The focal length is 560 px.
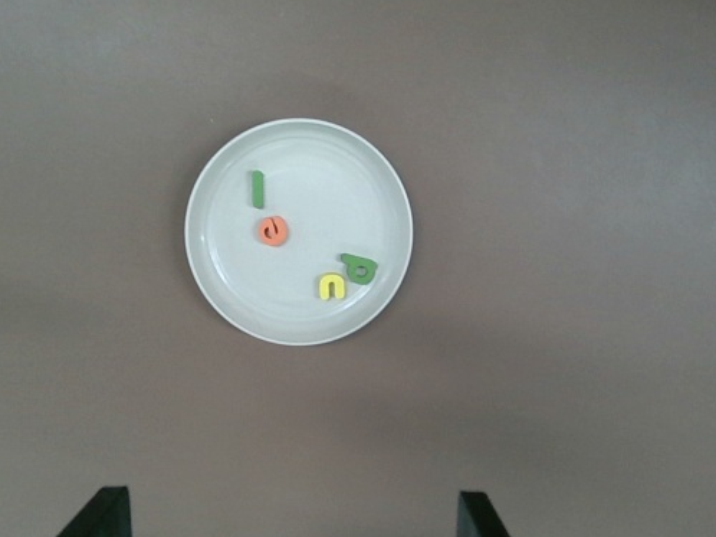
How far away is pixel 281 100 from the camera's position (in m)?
0.488

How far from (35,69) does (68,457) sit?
14.12 inches

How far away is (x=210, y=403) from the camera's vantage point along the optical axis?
1.750 ft

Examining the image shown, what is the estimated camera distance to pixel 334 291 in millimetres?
521

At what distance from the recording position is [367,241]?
51.5cm

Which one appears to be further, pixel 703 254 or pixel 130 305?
pixel 703 254

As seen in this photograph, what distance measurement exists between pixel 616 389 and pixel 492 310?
0.540ft

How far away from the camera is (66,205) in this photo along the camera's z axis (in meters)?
0.483

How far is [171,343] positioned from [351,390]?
0.180 m

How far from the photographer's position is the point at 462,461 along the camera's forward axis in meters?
0.576

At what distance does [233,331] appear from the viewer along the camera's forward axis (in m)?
0.522

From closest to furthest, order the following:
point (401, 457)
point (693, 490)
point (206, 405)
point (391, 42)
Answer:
point (391, 42) → point (206, 405) → point (401, 457) → point (693, 490)

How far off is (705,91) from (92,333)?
2.003 ft

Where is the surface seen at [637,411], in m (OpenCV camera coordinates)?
(0.295, 0.151, 0.589)

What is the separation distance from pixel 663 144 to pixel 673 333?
19.0 cm

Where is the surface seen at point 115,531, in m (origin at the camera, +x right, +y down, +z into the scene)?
(-0.062, 0.067, 0.134)

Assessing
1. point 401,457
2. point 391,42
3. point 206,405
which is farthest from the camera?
point 401,457

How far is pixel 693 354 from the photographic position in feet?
1.915

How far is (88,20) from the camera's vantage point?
1.502ft

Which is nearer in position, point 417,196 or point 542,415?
point 417,196

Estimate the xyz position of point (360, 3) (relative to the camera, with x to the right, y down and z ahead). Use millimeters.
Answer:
(1, -223, 481)

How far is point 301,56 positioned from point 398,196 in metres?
0.145

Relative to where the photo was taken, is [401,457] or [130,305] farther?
[401,457]
